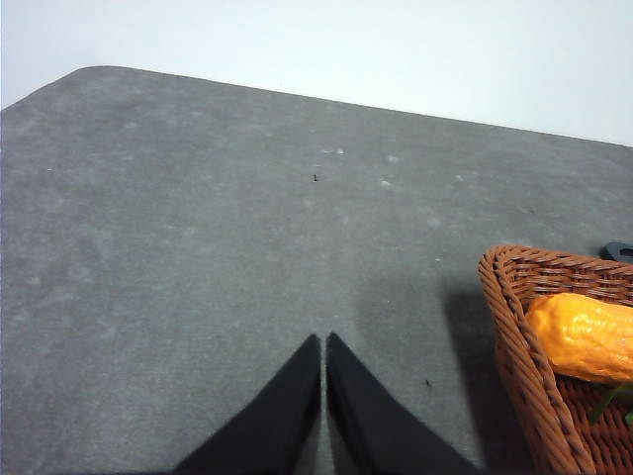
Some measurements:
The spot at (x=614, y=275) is 0.060 m above the table.
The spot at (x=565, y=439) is 0.066 m above the table.
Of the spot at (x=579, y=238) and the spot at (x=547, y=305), the spot at (x=579, y=238) is lower.
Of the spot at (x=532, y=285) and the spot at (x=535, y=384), the spot at (x=535, y=384) is higher.
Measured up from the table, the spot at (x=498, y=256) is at 0.066 m.
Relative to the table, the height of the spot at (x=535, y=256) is 0.064 m.
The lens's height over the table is 0.213 m.
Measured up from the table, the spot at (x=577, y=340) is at 0.053 m.
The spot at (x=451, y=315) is 0.000 m above the table.
